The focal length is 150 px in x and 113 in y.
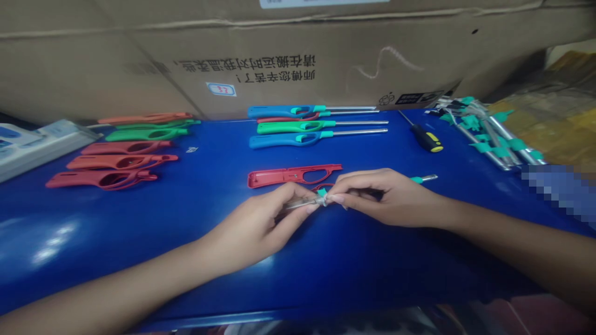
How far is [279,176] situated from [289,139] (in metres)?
0.093

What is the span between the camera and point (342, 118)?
1.063ft

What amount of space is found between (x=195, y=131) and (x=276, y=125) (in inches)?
6.91

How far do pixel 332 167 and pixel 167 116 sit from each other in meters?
0.349

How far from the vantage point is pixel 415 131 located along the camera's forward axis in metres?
0.287

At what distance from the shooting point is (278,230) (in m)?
0.147

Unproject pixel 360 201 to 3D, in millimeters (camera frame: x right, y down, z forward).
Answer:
(63, 49, 164)

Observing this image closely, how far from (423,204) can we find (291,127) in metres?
0.253

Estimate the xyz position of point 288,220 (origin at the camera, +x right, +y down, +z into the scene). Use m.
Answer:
(-0.015, 0.073, 0.156)

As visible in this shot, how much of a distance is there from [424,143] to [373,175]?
0.649ft

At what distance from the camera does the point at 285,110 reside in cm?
29.4

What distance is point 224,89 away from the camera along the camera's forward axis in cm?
26.5

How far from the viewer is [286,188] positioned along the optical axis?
162 millimetres

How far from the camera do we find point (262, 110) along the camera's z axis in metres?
0.290

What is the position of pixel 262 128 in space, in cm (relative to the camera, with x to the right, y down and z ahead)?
(-7.9, -10.0, 29.0)

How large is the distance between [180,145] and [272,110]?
200 millimetres

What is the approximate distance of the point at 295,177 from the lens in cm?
24.0

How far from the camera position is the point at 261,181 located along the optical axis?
0.234 metres
